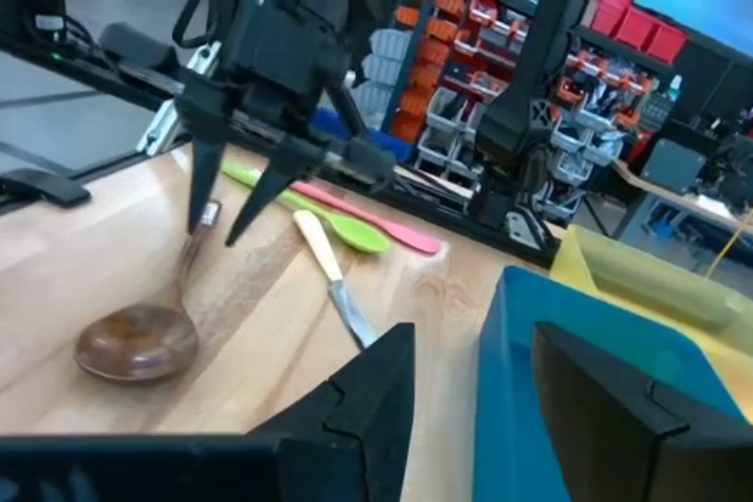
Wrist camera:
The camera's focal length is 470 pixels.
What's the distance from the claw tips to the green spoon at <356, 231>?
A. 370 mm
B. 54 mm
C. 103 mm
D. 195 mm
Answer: A
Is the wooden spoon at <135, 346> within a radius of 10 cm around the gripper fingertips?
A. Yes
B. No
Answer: B
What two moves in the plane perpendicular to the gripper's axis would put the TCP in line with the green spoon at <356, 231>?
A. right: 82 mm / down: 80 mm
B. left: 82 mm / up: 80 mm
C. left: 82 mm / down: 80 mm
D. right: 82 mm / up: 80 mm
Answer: C
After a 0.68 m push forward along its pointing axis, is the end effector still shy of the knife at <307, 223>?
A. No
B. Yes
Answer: A
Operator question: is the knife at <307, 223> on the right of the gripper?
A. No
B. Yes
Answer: A
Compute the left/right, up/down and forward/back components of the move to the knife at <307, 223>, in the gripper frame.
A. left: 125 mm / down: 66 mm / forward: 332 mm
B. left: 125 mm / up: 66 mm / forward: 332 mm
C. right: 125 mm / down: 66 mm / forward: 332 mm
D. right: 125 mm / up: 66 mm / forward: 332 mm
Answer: A
